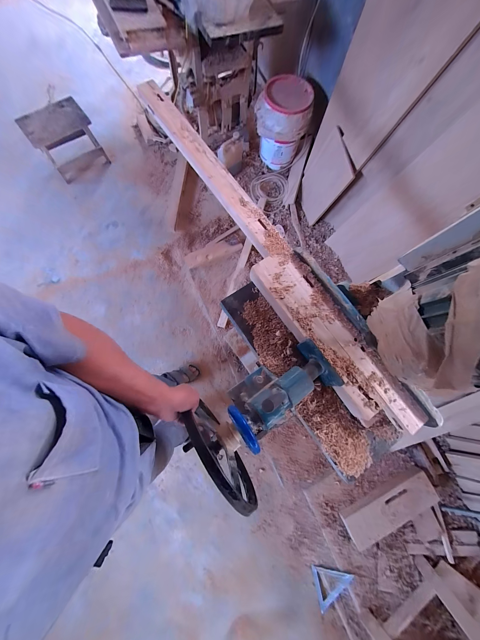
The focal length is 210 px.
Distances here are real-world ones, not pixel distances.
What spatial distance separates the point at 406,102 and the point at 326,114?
19.13 inches

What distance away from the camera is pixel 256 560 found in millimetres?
1152

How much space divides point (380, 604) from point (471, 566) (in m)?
0.53

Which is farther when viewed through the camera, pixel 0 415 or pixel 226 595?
pixel 226 595

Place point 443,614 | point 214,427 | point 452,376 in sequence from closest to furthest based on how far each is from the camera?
1. point 452,376
2. point 214,427
3. point 443,614

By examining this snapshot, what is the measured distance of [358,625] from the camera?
1.05m

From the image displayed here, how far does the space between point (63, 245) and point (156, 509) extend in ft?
6.06

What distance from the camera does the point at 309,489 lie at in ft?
3.89

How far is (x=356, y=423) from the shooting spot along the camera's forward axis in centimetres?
50.5

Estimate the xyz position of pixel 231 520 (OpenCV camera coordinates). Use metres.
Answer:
(-0.052, 1.160, 1.215)

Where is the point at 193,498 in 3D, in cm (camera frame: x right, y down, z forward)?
(-27.4, 106.0, 124.4)

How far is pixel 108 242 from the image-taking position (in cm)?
148.1

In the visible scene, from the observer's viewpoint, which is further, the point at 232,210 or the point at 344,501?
the point at 344,501

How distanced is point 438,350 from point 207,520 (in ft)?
5.06

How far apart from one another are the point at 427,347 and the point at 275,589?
5.384 ft

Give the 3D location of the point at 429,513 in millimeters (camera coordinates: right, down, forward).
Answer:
(1016, 1035, 1121)

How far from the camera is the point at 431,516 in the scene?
1122 millimetres

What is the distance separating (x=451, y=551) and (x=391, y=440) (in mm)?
1325

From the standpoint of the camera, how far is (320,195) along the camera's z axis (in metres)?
1.61

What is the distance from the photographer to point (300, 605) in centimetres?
110.2

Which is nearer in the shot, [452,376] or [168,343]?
[452,376]

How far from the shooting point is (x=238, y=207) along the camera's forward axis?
22.85 inches

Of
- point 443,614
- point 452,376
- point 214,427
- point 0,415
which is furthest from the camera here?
point 443,614
